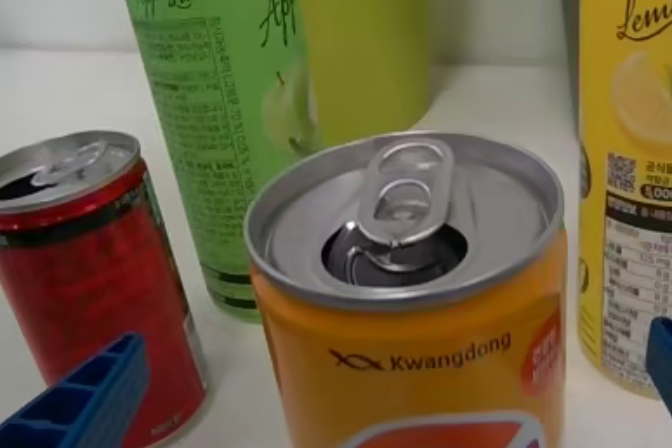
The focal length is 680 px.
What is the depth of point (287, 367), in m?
0.104
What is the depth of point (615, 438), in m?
0.223
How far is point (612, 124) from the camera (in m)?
0.199
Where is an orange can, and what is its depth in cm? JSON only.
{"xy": [419, 407], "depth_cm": 9.7}
